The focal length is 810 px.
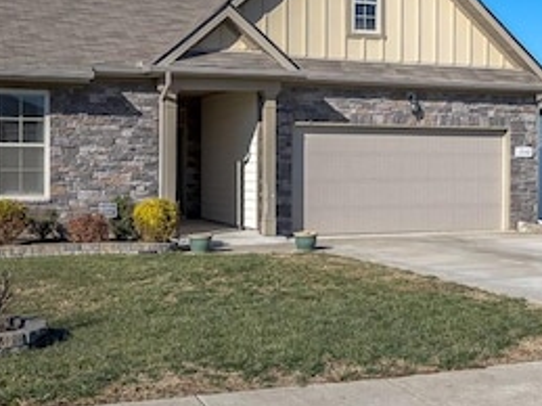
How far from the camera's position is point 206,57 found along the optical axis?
47.0ft

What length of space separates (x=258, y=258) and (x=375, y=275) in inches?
88.6

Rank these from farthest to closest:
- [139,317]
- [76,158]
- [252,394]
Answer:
[76,158]
[139,317]
[252,394]

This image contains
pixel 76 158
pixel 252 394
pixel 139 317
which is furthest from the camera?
pixel 76 158

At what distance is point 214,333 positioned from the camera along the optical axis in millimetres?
7443

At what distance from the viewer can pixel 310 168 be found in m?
15.7

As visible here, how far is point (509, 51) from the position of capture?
57.0ft

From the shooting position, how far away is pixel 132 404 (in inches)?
213

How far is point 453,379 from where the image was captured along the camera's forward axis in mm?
6102

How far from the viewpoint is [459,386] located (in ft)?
19.5

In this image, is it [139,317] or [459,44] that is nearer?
[139,317]

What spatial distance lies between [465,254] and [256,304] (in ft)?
18.9

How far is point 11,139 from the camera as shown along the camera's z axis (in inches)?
558

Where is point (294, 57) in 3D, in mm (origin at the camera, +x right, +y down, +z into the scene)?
(444, -2834, 15625)

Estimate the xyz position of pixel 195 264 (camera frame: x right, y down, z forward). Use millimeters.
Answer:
(-1097, 887, 11760)

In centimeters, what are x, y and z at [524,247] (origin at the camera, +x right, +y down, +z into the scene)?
(444, 78, 1445)

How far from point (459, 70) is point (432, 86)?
1098 mm

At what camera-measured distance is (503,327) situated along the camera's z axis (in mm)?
7780

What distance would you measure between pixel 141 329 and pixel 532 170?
12.1 m

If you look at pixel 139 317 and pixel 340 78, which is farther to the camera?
pixel 340 78

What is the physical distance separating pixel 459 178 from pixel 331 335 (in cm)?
1038

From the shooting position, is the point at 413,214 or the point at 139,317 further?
the point at 413,214

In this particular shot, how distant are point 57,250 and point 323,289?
17.0 ft
